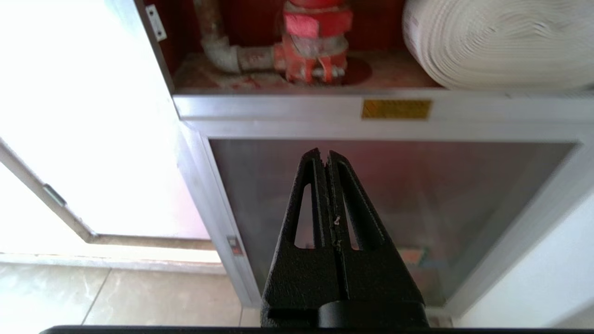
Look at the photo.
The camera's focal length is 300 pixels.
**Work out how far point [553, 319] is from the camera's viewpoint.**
Depth: 21.1 inches.

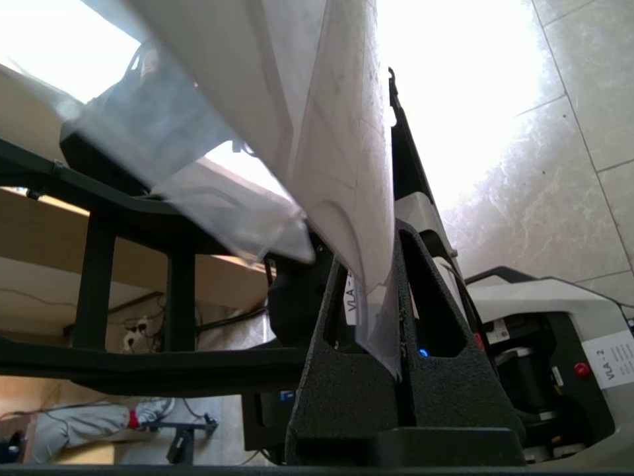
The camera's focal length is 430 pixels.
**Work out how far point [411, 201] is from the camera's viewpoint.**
Depth: 19.4 inches.

